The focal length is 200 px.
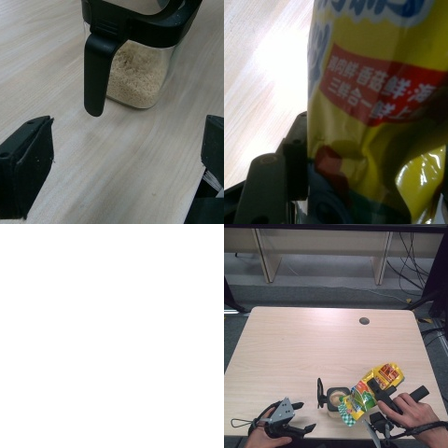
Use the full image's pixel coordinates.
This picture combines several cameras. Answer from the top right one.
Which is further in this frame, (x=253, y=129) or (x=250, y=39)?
(x=253, y=129)

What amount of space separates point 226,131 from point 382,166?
258 millimetres

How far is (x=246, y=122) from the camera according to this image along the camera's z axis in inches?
11.59

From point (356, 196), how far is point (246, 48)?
0.206 metres

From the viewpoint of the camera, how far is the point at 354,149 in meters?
0.061

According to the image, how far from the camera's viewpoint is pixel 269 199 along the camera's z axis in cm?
5.4

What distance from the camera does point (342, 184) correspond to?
0.065 metres

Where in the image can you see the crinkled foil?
(401, 93)

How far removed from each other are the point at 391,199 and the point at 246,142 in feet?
1.007

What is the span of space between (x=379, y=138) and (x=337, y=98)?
0.056 ft

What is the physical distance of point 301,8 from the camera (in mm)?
254

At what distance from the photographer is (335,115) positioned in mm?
63

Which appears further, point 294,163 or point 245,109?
point 245,109

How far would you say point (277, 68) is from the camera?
28.1cm

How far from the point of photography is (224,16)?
175mm

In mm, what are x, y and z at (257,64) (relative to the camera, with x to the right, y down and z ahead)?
(-94, -58, 244)

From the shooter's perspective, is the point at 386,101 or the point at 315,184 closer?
the point at 386,101

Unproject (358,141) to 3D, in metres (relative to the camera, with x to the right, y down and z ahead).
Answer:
(0.006, 0.009, 0.059)
